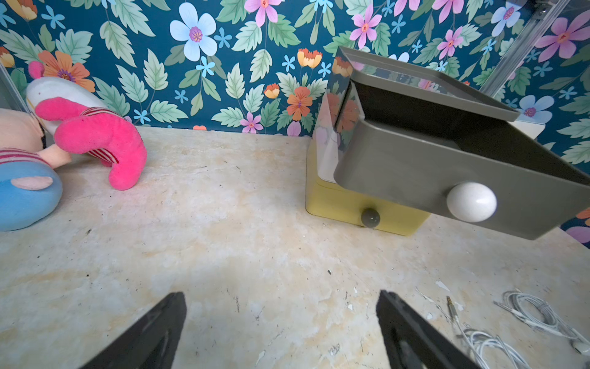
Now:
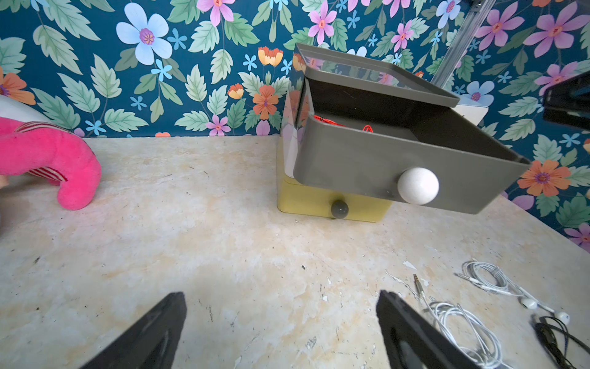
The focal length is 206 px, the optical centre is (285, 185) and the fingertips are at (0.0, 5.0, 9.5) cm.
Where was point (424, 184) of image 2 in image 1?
[480, 201]
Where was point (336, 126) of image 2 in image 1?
[388, 131]
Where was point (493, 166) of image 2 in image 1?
[562, 189]
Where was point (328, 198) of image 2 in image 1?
[359, 205]
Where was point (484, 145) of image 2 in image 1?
[548, 165]
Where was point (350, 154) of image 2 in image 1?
[399, 162]
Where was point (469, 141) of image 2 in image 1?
[531, 160]
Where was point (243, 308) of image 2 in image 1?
[268, 303]
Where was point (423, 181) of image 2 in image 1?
[479, 198]
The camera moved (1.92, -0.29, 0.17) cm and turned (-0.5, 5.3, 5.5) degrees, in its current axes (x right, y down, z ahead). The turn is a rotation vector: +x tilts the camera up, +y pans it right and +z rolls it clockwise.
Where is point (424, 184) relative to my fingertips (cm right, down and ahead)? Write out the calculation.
Match in image 1: (480, 201)
Lens distortion: small
Without the rotation = (480, 201) rotated by (0.5, -5.3, -5.5) degrees = (447, 182)
Parallax in x = 447 - 424 = 23 px
Pixels from centre = 447 - 285 = 162 px
Depth = (focal length * move right - pixels from centre * move ahead) / parallax = (206 * 1.92 - 162 * 0.17) / 23 = (395.52 - 27.54) / 23 = 367.98 / 23 = 16.0 cm
Right of the camera = (x - centre x) * depth / focal length = (424 - 285) * 16.0 / 206 = 10.8 cm
Down from the camera = (y - centre y) * depth / focal length = (184 - 185) * 16.0 / 206 = -0.1 cm
Offset = (right, down, depth) - fingertips = (10.8, -0.1, 16.0) - (0.0, 5.0, 9.5) = (10.8, -5.1, 6.5) cm
Between the fingers? no
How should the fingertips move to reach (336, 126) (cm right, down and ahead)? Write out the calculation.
Match in image 1: (388, 131)
Lens distortion: small
Without the rotation = (388, 131) rotated by (0.5, -5.3, -5.5) degrees = (360, 123)
Parallax in x = 360 - 336 = 24 px
Pixels from centre = 360 - 285 = 75 px
Depth = (focal length * move right - pixels from centre * move ahead) / parallax = (206 * 1.92 - 75 * 0.17) / 24 = (395.52 - 12.75) / 24 = 382.77 / 24 = 15.9 cm
Right of the camera ≈ 4.0 cm
Down from the camera ≈ -4.3 cm
Offset = (right, down, depth) - fingertips = (4.0, -4.3, 15.9) - (0.0, 5.0, 9.5) = (4.0, -9.3, 6.4) cm
Between the fingers? no
